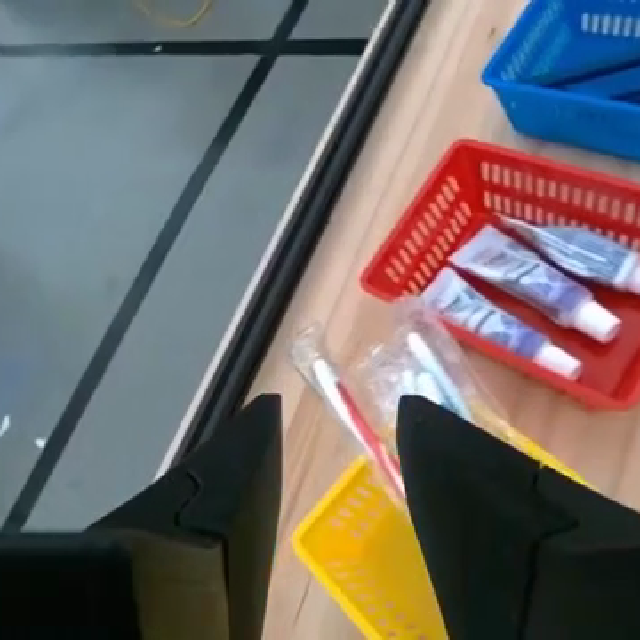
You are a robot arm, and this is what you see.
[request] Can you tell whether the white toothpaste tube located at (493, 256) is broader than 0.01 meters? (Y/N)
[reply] Y.
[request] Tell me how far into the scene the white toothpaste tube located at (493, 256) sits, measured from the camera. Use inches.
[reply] 13.8
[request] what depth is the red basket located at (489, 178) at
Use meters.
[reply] 0.348
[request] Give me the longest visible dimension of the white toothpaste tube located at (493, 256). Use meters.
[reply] 0.100
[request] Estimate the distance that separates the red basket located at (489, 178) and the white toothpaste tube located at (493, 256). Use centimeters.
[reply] 4.7
